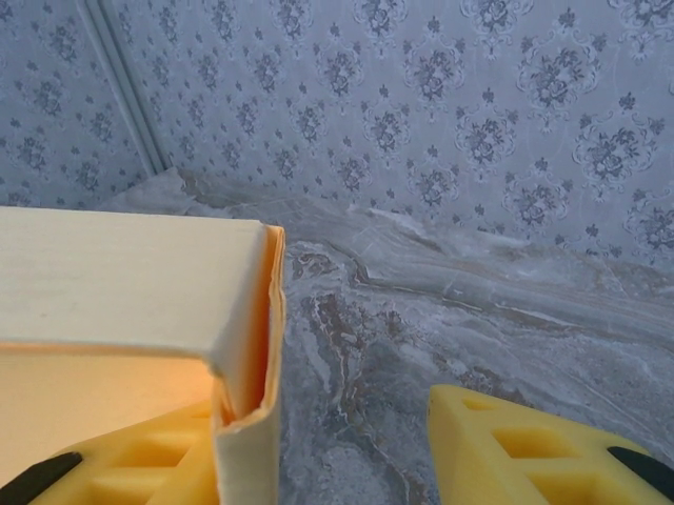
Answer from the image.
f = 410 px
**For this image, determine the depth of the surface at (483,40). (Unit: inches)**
14.9 in.

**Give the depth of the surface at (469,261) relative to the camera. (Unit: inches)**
16.8 in.

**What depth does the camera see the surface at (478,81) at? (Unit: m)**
0.400 m.

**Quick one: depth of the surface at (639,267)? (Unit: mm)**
386 mm.

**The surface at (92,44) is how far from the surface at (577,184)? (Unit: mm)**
726 mm.

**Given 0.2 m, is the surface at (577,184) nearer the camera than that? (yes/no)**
No.

